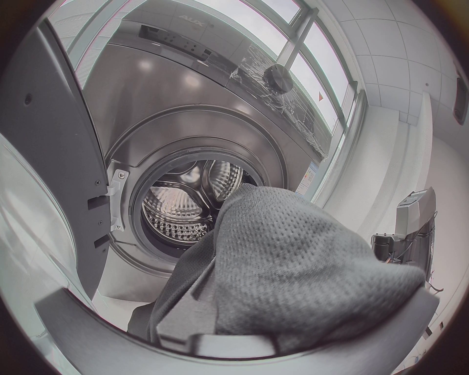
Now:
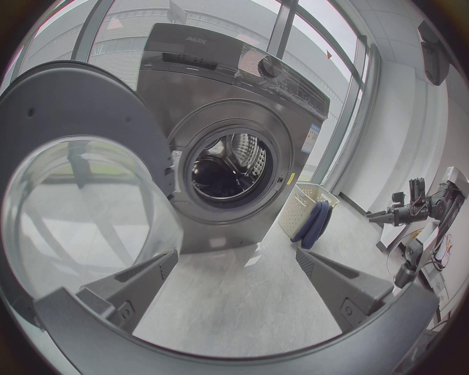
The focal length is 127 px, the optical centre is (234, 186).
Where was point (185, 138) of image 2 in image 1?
[139, 154]
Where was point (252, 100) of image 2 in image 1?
[248, 117]
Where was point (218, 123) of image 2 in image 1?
[192, 139]
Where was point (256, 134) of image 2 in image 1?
[243, 165]
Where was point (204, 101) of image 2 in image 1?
[178, 101]
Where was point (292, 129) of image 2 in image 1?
[289, 165]
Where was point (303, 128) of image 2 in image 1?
[301, 165]
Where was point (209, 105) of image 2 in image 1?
[184, 110]
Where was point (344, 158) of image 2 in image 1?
[323, 198]
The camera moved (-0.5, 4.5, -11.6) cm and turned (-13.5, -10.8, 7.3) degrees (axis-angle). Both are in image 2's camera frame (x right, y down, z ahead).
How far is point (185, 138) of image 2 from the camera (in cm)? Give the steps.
In image 1: (139, 154)
Lens distortion: too large to triangulate
Depth ≈ 29.8 cm
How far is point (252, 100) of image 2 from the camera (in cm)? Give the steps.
In image 1: (248, 117)
Lens distortion: too large to triangulate
Depth ≈ 28.6 cm
